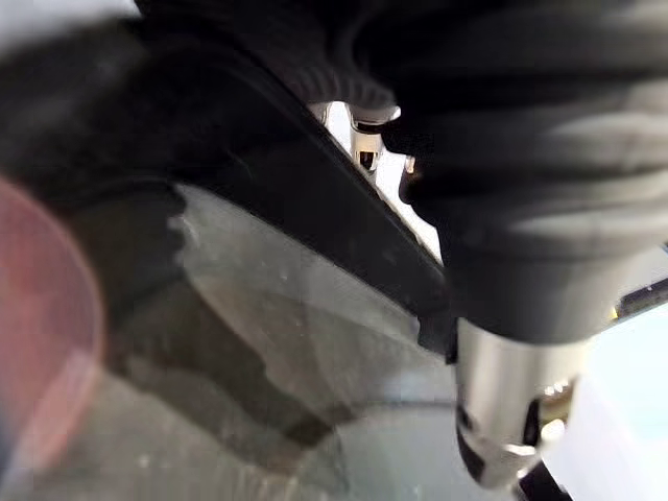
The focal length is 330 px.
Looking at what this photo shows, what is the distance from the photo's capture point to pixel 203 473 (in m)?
0.090

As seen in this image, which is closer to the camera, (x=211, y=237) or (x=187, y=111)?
(x=187, y=111)

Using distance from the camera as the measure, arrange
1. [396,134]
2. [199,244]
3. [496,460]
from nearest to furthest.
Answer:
1. [396,134]
2. [496,460]
3. [199,244]

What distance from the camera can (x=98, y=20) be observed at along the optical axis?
7.1 cm

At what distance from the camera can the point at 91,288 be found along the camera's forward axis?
0.088m

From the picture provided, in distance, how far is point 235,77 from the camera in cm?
8.4

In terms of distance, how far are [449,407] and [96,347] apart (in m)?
0.146

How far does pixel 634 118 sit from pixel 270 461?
0.403ft

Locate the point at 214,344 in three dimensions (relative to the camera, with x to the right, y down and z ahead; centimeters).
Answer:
(-4.1, 2.4, 10.6)

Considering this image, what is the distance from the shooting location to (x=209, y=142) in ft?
0.319

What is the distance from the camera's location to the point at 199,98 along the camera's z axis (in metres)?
0.087

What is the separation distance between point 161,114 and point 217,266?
4.9cm

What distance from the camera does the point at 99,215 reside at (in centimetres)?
9.2

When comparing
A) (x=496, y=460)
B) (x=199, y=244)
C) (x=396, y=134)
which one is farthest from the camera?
(x=199, y=244)

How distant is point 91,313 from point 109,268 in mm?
13

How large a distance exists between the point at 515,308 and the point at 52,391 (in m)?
0.102

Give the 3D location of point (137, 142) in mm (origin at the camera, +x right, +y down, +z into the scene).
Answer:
(-57, -35, 91)

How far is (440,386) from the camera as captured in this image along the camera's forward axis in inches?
6.35

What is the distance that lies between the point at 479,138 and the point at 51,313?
101 millimetres

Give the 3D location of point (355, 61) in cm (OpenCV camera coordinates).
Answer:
(0.3, -4.1, 6.4)

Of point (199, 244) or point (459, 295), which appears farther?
point (199, 244)

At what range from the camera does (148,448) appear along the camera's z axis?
0.273ft
